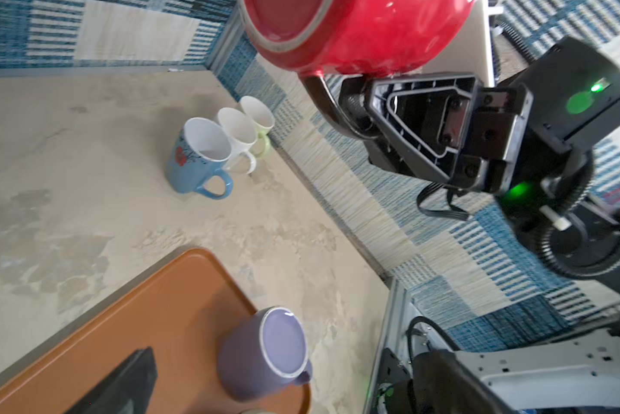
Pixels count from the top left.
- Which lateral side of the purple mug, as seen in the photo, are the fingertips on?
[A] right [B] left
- [A] right
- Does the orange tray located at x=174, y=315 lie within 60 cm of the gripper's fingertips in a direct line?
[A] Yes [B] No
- [A] Yes
